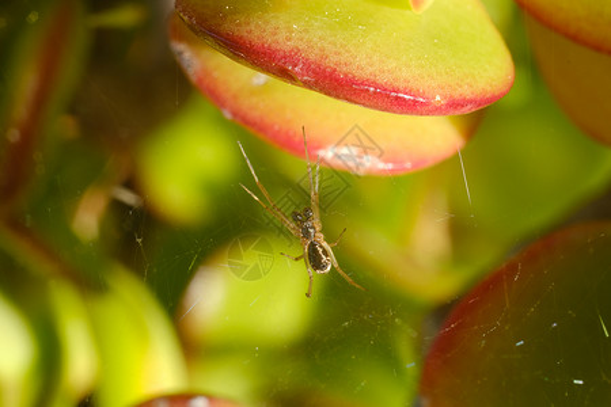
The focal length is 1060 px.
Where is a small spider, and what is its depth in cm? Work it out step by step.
Location: (304, 225)
Edge pixels: (238, 141), (361, 289)
Span in pixels = sqrt((361 - 238)^2 + (289 - 141)^2) = 192 px
True span: about 1.4 cm
Depth = focal length * true span / span in pixels = 1060 * 1.4 / 192 = 7.7 cm
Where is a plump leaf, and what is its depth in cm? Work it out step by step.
Location: (321, 117)
Edge pixels: (174, 49), (443, 158)
Span in pixels = sqrt((443 - 174)^2 + (158 - 49)^2) = 290 px
True span: about 2.1 cm
Depth = focal length * true span / span in pixels = 1060 * 2.1 / 290 = 7.7 cm
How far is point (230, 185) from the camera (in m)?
0.084
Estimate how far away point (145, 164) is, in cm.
8.9
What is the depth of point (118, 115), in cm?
9.1
